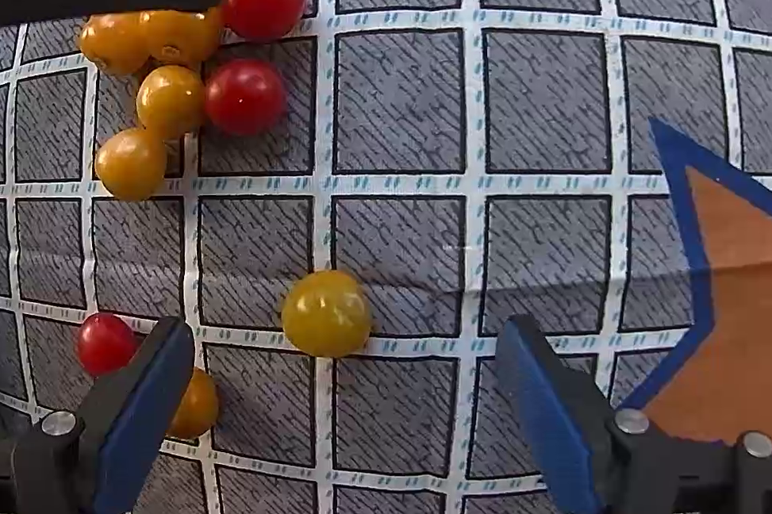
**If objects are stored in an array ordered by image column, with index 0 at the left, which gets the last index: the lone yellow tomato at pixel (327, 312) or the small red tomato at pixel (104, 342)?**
the lone yellow tomato

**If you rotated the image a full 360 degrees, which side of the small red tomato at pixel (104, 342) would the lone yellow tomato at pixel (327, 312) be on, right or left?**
right

